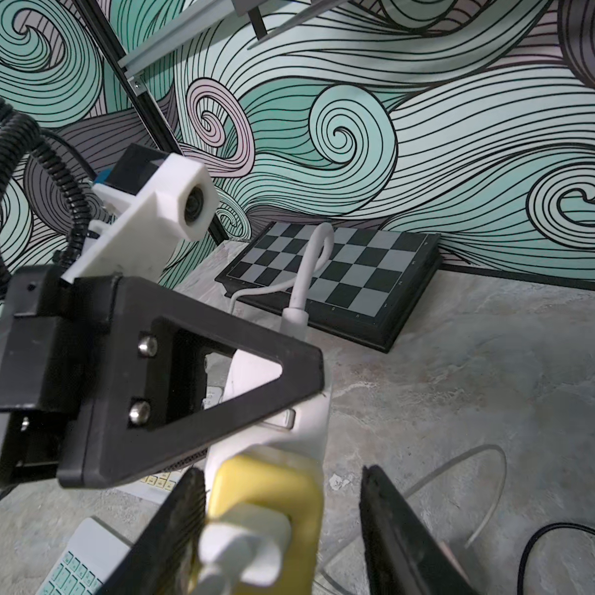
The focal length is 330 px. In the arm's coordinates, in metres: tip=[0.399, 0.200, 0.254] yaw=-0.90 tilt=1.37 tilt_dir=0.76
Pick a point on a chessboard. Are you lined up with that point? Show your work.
Chessboard: pixel (368, 288)
Going straight down, the gripper lands: below the picture
Error right in the picture ≈ 0.039 m
Error up in the picture ≈ 0.320 m
Picture right, in the arm's axes = (cos(yaw), sin(yaw)) = (cos(-0.90), sin(-0.90)) = (0.622, -0.783)
Picture up, in the arm's axes = (-sin(yaw), cos(yaw)) = (0.783, 0.622)
Move = error right × picture right + error up × picture up = 0.039 × (0.622, -0.783) + 0.320 × (0.783, 0.622) = (0.275, 0.169) m
New position = tip + move = (0.399, 0.200) + (0.275, 0.169) = (0.674, 0.369) m
Distance to move = √(0.275² + 0.169²) = 0.323 m
Lined up (within 0.02 m)? 0.323 ≥ 0.02, so no
